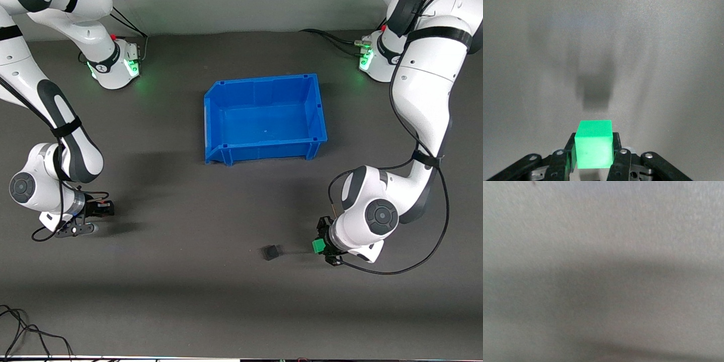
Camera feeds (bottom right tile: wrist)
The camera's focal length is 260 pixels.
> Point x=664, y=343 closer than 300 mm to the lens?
yes
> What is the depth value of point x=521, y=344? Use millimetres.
161 mm.
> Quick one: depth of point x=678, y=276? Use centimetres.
14.1 cm, roughly.
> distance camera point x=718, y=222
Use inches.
Estimated at 5.3 in.
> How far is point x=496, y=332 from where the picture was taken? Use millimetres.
Its depth is about 164 mm.
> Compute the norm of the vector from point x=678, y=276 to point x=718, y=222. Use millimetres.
Somewhere around 35 mm.
